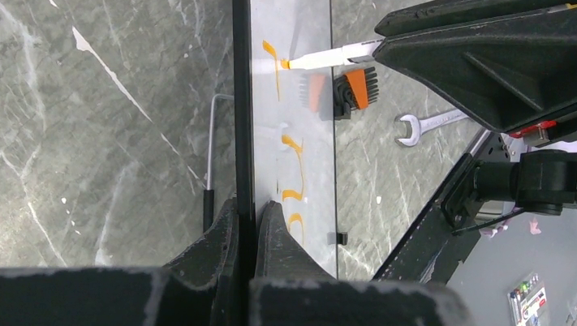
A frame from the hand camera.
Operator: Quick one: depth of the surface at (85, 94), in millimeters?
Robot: 295 millimeters
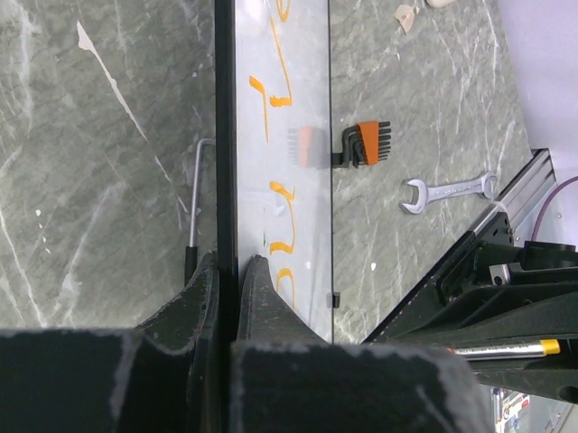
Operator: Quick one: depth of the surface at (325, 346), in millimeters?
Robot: 35 millimeters
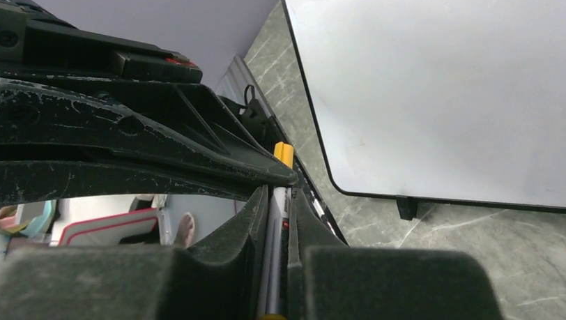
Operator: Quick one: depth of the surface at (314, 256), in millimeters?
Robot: 39 millimeters
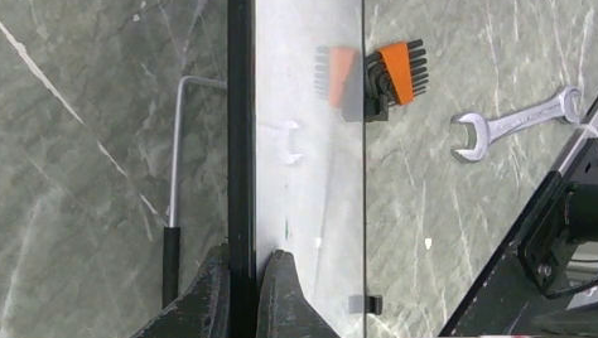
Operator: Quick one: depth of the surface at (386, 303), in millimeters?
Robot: 454 millimeters
